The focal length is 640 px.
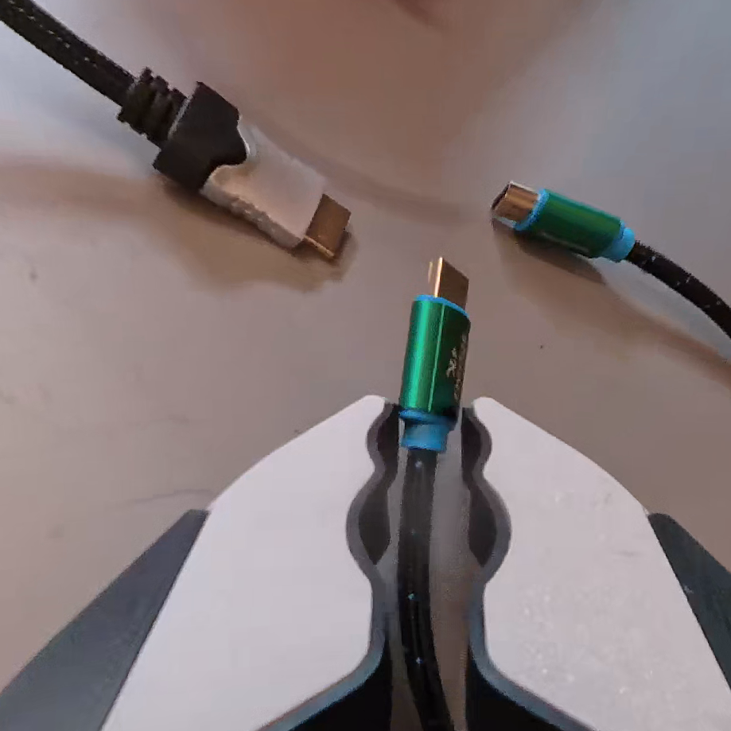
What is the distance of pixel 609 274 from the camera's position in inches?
8.16

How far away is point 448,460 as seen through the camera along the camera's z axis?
0.560 feet

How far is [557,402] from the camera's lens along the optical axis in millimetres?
187

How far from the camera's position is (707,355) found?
0.692ft

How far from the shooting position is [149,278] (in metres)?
0.16

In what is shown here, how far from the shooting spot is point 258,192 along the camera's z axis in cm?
16.5

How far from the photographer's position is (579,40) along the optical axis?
0.23 meters

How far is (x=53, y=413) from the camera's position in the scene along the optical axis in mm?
146

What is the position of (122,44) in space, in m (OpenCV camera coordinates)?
(-0.058, -0.077, 0.178)

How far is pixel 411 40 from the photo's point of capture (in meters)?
0.21
